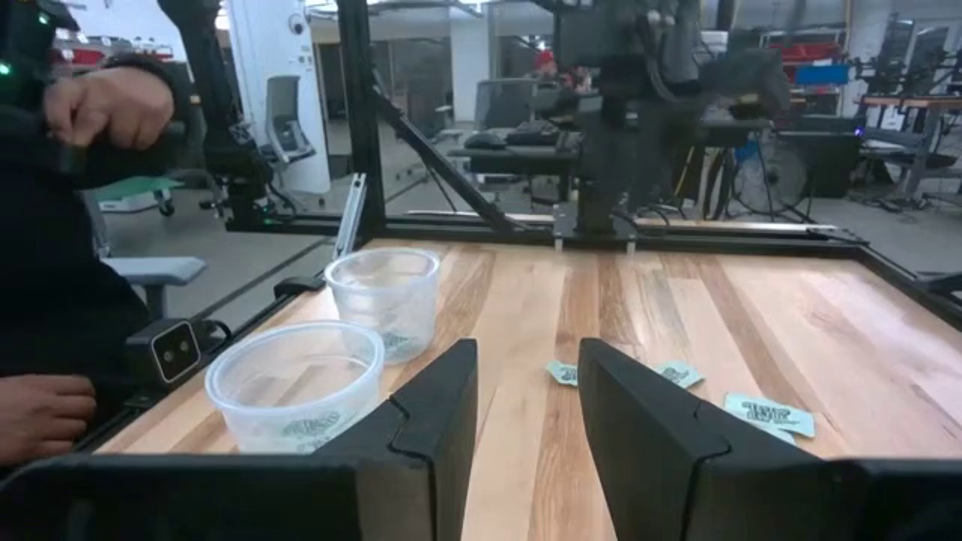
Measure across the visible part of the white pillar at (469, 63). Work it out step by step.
Physical size ≈ 30.3 cm
Endpoints: (452, 64), (490, 63)
Size in pixels = √((490 - 452)² + (64 - 63)²) = 38 px
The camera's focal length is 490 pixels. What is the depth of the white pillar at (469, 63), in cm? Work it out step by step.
Depth = focal length · physical size / size in pixels = 490 · 30.3 / 38 = 390.7 cm
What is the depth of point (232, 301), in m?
2.584
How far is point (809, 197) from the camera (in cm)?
365.5
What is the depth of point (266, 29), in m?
3.540
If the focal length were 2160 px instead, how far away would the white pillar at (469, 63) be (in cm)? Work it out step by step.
Depth = focal length · physical size / size in pixels = 2160 · 30.3 / 38 = 1722.3 cm
